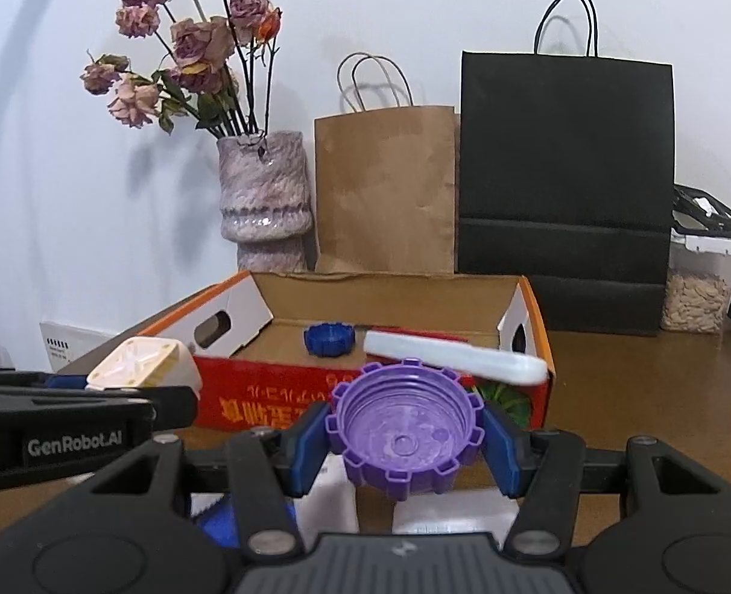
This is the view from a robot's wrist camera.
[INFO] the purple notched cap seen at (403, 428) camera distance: 14.2 centimetres
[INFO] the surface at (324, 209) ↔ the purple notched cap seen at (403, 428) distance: 52.5 centimetres
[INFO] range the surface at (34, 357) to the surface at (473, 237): 142.6 centimetres
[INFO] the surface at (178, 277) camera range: 83.5 centimetres
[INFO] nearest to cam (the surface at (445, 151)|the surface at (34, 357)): the surface at (445, 151)
